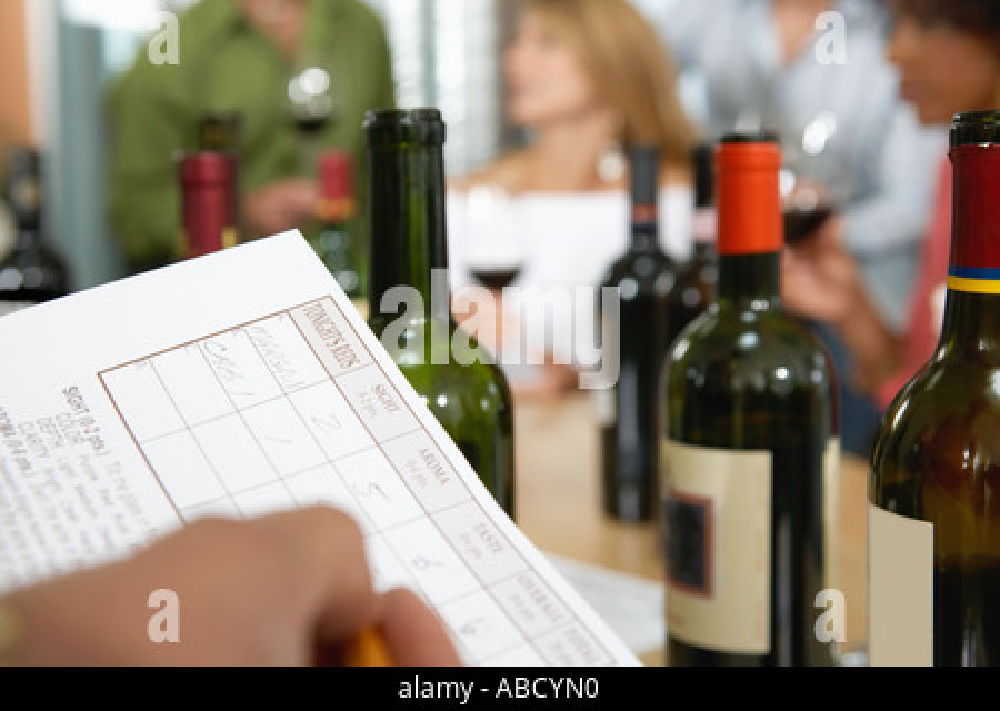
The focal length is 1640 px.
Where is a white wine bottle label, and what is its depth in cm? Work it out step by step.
Location: (718, 547)
Edges: (712, 449), (725, 652)
Size in the image = √((725 - 712)² + (652 - 449)²) = 203 px
True size ≈ 10.5 cm
Depth = focal length × true size / size in the image = 1640 × 10.5 / 203 = 84.8 cm
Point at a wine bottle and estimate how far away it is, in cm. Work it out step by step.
Location: (747, 447)
Edges: (743, 661), (752, 136)
Size in the image = √((752 - 743)² + (661 - 136)²) = 525 px
True size ≈ 27.5 cm
Depth = focal length × true size / size in the image = 1640 × 27.5 / 525 = 85.9 cm
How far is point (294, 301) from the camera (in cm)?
69.8
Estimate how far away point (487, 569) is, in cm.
64.7
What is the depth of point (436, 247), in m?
0.794
